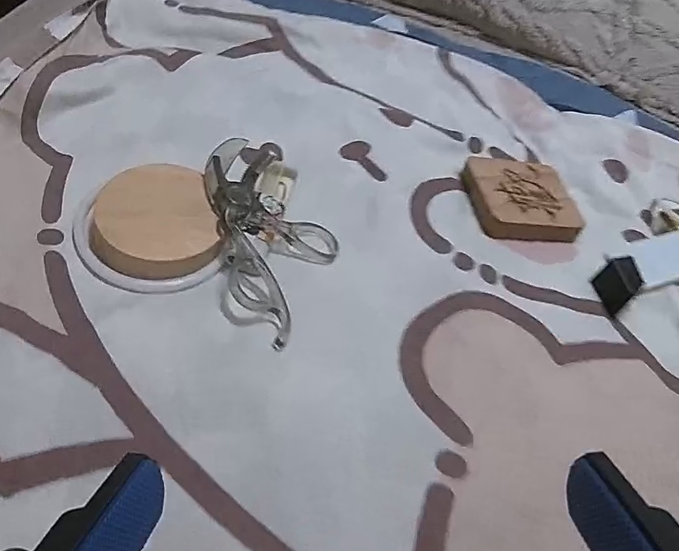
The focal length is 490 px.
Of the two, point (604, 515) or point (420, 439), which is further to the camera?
point (420, 439)

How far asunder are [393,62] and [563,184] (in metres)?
0.167

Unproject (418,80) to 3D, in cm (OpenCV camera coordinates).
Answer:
(6.1, -15.7, 36.3)

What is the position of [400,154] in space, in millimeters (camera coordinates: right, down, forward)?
(39, -78, 306)

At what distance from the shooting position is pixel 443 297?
0.241 meters

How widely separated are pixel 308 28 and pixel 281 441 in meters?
0.323

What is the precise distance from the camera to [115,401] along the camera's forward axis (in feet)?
0.539

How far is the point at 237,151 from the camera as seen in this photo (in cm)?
26.9

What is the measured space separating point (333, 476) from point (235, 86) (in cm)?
25.7

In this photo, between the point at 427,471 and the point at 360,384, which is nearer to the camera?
the point at 427,471

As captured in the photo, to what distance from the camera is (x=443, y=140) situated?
0.327 meters

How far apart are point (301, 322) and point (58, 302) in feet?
0.355

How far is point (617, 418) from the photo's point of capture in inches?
8.46

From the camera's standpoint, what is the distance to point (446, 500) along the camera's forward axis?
172 millimetres

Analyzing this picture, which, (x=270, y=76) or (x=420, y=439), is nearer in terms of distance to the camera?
(x=420, y=439)

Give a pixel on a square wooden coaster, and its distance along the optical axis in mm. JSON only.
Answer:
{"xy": [523, 197], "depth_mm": 296}

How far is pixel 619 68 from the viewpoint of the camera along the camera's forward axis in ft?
1.778

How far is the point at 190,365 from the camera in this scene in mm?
184

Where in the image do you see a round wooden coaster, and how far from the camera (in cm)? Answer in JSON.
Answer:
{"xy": [155, 226], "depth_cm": 21.0}
